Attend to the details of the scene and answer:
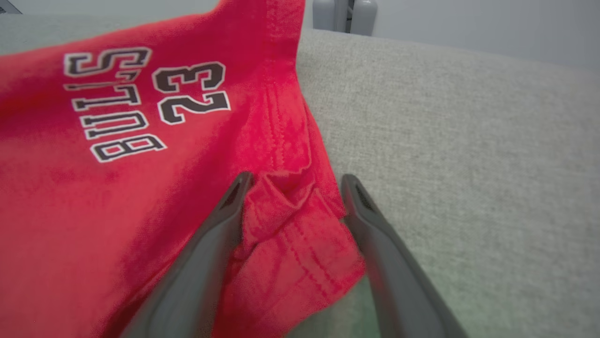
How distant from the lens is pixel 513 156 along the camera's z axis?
10.5 cm

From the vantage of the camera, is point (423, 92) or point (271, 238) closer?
point (271, 238)

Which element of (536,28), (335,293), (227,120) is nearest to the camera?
(335,293)

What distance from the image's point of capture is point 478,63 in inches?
5.71

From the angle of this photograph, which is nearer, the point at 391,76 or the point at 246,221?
the point at 246,221

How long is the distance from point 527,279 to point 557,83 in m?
0.13

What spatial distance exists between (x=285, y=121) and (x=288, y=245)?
0.06 m

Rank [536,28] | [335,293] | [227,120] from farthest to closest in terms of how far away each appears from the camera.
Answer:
[536,28] > [227,120] > [335,293]

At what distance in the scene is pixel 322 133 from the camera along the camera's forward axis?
0.11 m

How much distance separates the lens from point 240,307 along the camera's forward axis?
0.253 ft

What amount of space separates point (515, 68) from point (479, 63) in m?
0.02

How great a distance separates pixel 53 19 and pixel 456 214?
0.36 metres

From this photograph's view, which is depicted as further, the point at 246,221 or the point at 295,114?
the point at 295,114

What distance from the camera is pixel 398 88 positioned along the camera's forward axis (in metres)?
0.13

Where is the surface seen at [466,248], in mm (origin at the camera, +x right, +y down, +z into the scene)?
(64, 32, 86)

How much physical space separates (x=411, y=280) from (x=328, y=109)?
8.7cm

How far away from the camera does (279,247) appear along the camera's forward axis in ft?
0.28

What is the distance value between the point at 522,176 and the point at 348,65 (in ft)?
0.35

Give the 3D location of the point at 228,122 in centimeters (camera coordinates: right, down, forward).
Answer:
(-3.6, -2.1, 11.6)

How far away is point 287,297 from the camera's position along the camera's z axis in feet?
0.26

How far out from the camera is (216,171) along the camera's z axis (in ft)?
0.35

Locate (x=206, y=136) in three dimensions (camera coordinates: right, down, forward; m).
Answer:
(-0.043, -0.013, 0.107)

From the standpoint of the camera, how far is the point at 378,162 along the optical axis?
0.10 metres
